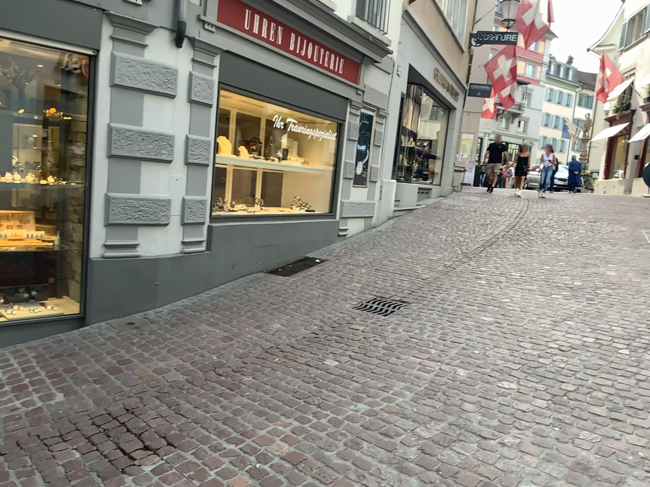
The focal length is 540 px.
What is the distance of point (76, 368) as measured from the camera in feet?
11.7

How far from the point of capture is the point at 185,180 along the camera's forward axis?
4902 millimetres

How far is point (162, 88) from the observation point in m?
4.51

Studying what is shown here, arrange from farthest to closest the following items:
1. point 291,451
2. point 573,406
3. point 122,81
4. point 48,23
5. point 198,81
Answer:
point 198,81 > point 122,81 > point 48,23 > point 573,406 > point 291,451

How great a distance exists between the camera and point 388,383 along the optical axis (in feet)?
10.9

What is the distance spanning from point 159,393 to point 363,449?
134cm

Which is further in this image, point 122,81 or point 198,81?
point 198,81

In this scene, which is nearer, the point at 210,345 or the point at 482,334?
the point at 210,345

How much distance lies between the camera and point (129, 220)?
14.7 feet

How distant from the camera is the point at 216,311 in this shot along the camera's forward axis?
4680 millimetres

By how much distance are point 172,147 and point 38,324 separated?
5.89 feet

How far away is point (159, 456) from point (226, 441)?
1.03 feet

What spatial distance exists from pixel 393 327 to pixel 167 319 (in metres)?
1.86

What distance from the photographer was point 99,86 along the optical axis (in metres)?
4.19

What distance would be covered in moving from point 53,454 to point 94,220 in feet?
7.02

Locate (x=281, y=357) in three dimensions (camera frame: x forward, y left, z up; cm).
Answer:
(374, 26, -79)

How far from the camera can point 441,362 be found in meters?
3.66

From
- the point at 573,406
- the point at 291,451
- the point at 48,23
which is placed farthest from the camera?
the point at 48,23

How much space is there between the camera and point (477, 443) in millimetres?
2598

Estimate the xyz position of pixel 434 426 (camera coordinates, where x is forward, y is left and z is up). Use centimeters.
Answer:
(277, -59, -93)

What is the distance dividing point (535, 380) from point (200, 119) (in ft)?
11.6

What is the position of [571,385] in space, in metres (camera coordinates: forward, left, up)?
(3.29, -1.53, -0.86)

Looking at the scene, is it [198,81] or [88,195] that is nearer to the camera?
[88,195]
